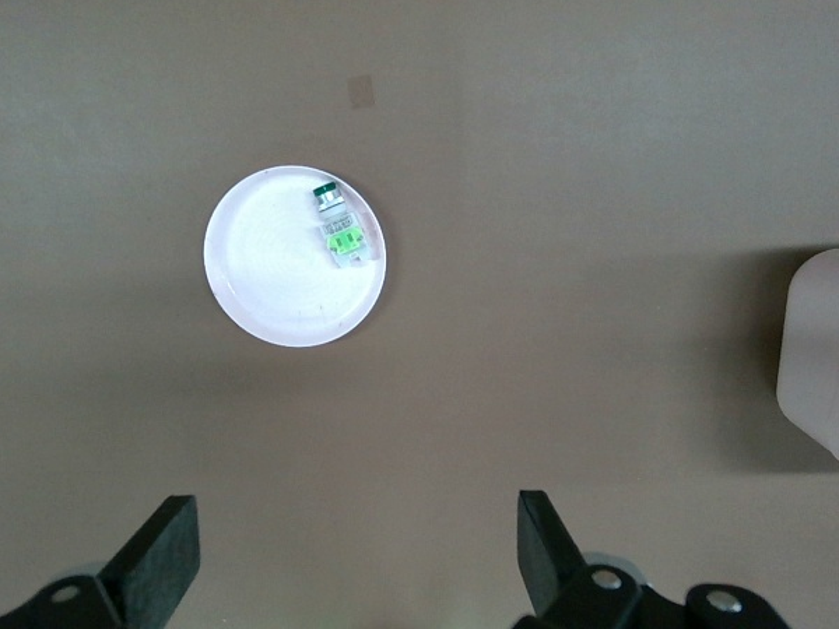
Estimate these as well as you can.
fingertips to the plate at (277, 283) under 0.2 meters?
nope
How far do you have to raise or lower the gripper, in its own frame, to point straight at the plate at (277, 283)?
up: 0.044 meters
